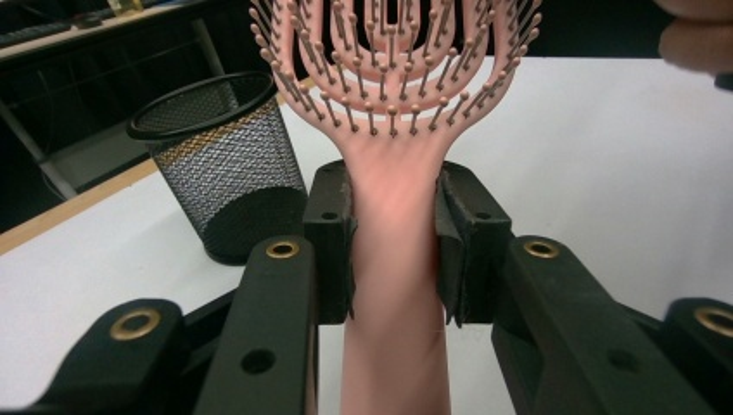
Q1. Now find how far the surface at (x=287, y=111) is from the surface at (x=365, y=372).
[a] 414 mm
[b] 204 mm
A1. a

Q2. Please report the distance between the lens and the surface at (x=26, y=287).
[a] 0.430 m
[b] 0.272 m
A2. b

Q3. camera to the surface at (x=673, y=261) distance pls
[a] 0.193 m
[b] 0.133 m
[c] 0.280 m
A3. a

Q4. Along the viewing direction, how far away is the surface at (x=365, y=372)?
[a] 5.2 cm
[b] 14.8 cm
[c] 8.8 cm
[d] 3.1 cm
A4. c

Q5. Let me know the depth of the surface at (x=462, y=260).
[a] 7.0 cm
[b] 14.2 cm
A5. a

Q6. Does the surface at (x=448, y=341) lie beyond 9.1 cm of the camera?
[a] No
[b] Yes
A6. b

